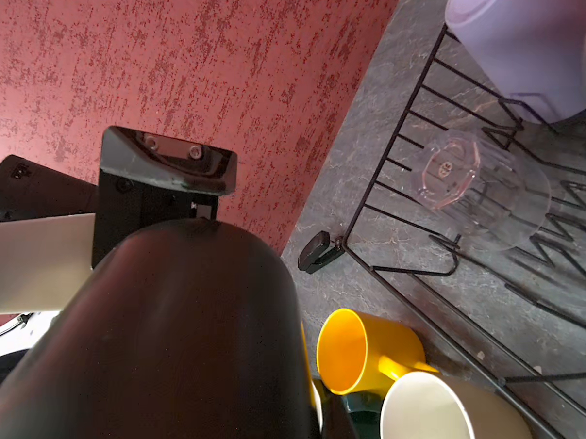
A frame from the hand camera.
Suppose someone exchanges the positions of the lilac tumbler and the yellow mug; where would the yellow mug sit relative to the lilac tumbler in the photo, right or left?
right

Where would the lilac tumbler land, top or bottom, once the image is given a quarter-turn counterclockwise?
top

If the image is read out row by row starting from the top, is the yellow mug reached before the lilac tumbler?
no

